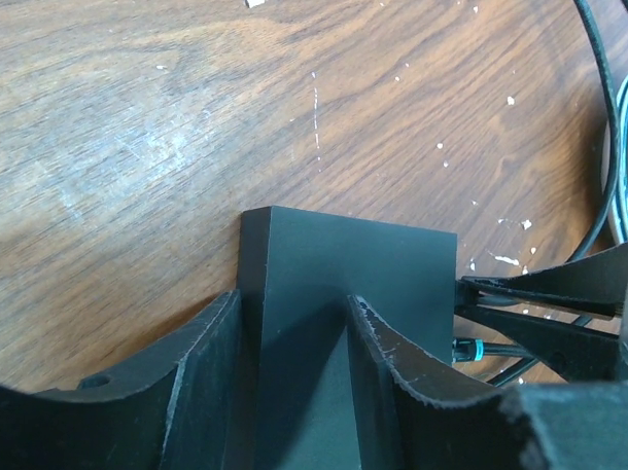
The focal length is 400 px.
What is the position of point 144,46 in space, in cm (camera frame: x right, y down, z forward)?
(-5.9, -6.6, 14.0)

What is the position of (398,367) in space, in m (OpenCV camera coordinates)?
(0.017, 0.027, 0.082)

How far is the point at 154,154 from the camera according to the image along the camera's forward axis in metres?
0.141

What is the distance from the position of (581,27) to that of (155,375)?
1.315 ft

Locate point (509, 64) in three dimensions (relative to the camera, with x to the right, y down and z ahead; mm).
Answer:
(130, -113, 263)

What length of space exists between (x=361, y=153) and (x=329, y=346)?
92mm

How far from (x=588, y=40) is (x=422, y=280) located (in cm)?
29.7

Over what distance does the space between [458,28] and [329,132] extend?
12.1cm

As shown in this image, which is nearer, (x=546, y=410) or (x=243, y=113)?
(x=546, y=410)

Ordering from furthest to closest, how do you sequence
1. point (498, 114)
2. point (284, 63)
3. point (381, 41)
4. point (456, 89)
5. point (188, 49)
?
point (498, 114) → point (456, 89) → point (381, 41) → point (284, 63) → point (188, 49)

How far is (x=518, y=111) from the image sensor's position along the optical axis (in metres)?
0.268

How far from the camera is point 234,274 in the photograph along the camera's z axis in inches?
6.14

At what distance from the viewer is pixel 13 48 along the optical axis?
120 mm

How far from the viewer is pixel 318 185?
179 mm

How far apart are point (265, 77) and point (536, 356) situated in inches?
6.22

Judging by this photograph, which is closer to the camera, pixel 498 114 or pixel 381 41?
pixel 381 41

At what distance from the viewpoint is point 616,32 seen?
35.8cm

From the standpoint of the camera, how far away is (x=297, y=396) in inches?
5.77

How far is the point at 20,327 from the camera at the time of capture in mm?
119

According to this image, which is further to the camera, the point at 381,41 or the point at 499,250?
the point at 499,250

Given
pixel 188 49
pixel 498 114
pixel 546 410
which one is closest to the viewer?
pixel 546 410

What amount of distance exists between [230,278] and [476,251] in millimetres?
154

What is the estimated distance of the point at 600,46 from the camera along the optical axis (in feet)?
1.010
